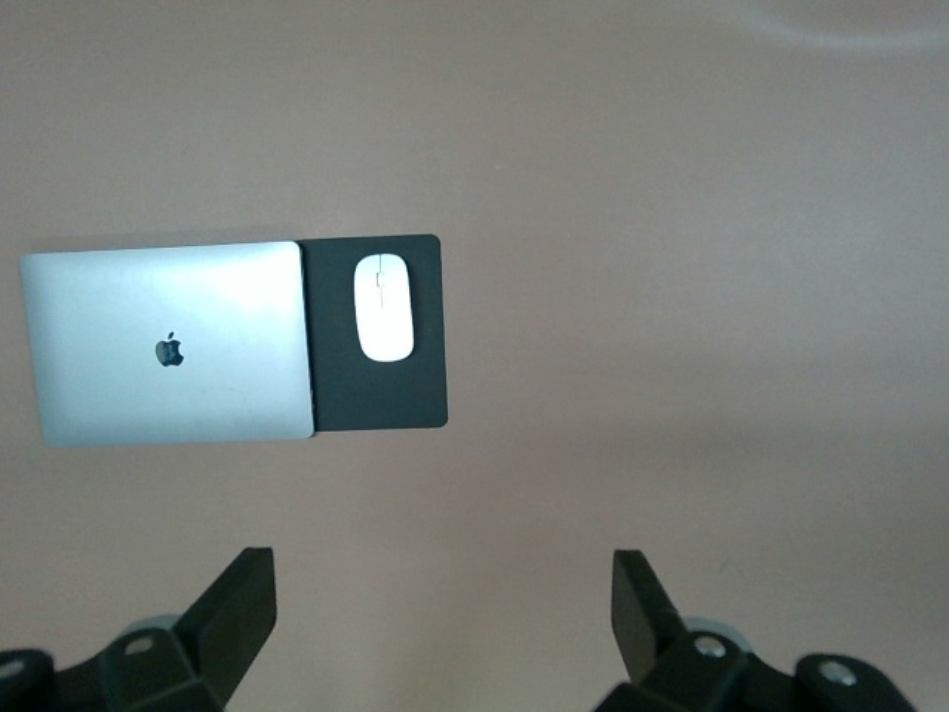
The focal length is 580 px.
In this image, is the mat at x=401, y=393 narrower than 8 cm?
No.
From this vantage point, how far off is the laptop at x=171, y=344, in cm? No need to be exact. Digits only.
61
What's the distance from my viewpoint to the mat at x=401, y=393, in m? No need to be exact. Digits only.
0.63
